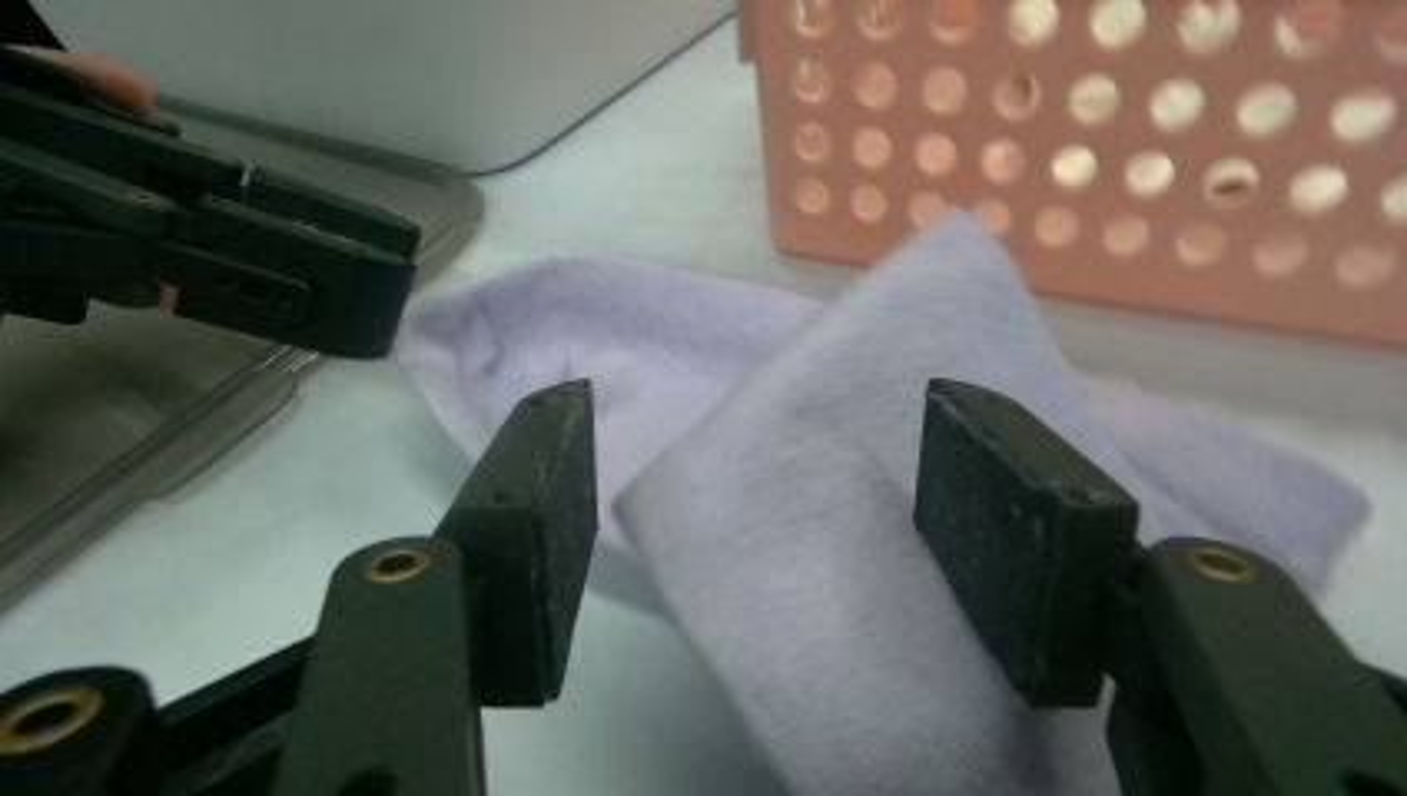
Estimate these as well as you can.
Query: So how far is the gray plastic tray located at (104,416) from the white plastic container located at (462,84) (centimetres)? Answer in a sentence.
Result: That's roughly 14.1 cm.
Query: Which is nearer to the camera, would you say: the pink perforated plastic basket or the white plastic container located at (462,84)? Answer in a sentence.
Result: The pink perforated plastic basket is the nearer one.
